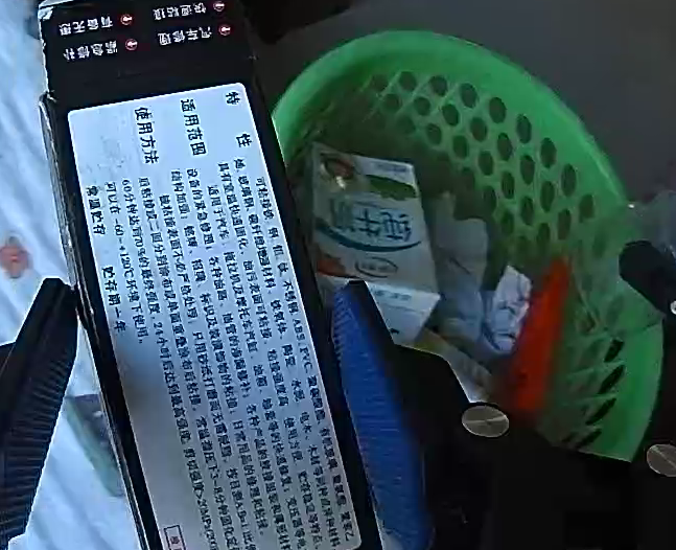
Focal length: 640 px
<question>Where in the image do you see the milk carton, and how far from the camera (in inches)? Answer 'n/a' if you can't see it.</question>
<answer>(373,222), 13.1 inches</answer>
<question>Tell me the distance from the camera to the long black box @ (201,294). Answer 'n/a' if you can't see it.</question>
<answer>4.5 inches</answer>
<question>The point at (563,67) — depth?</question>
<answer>71.7 inches</answer>
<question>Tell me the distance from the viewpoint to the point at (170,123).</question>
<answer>4.6 inches</answer>
